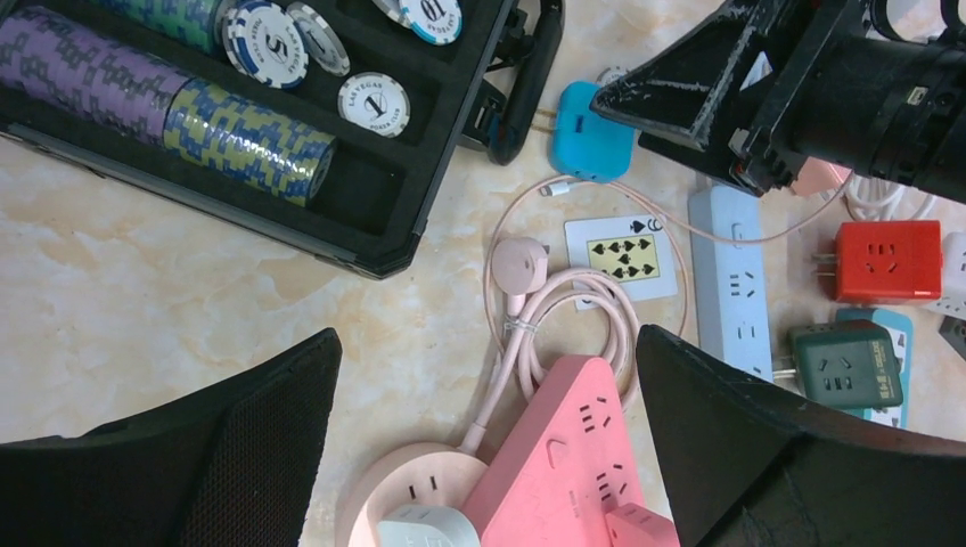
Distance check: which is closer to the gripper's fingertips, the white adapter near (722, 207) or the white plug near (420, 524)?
The white plug

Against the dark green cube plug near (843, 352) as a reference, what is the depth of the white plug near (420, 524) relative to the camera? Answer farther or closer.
Closer

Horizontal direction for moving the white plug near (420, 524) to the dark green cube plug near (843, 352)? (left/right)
Right

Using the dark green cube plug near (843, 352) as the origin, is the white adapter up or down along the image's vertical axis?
Up

